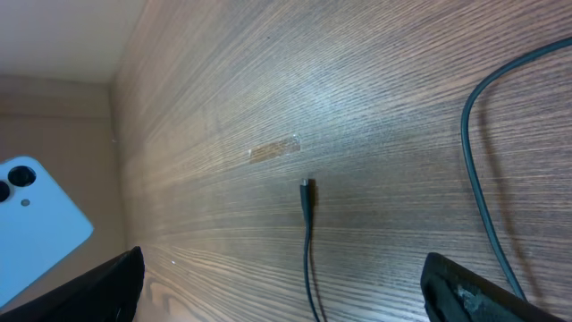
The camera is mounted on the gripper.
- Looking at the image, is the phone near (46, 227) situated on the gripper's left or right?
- The phone near (46, 227) is positioned to the gripper's left.
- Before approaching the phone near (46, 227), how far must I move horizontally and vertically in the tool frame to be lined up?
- The sideways and vertical offset from the gripper's axis to the phone near (46, 227) is 15.1cm left and 4.4cm down.
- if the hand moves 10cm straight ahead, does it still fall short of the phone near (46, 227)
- no
